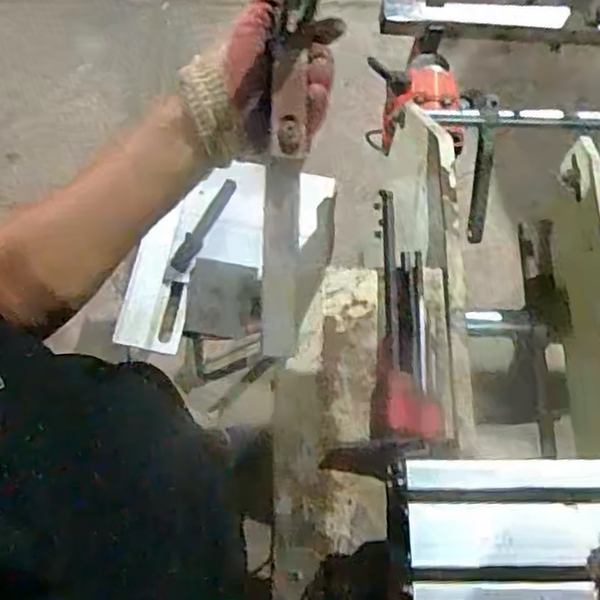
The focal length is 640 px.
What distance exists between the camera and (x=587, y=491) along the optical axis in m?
0.348

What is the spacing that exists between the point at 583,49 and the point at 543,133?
2.460 feet

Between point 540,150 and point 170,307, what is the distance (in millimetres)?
1049

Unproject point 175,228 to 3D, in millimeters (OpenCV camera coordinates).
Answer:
(-209, -120, 1066)

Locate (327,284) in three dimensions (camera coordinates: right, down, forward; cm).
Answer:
(2.3, -1.3, 52.6)

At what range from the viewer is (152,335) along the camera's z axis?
0.995 meters

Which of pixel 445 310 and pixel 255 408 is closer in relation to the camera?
pixel 445 310

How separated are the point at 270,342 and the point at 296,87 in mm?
186

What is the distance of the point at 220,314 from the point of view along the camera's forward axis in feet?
3.270

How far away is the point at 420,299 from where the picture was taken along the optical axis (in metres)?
0.515

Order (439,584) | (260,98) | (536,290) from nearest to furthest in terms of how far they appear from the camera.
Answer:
(439,584), (260,98), (536,290)

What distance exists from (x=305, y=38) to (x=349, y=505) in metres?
0.346

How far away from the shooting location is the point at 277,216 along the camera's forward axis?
473mm

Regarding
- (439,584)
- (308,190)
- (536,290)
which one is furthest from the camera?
(308,190)

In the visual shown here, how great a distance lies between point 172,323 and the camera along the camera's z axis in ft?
3.291

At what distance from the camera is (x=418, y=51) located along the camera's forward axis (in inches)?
32.97

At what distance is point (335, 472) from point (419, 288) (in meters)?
0.160

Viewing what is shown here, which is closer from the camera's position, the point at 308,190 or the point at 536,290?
the point at 536,290

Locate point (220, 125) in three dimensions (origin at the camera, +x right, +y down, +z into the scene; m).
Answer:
(-0.057, -0.125, 0.457)

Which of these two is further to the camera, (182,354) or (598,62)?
(182,354)

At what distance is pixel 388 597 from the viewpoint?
0.447m

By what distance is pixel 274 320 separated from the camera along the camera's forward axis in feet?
1.494

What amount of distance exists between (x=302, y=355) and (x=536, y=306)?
381 mm
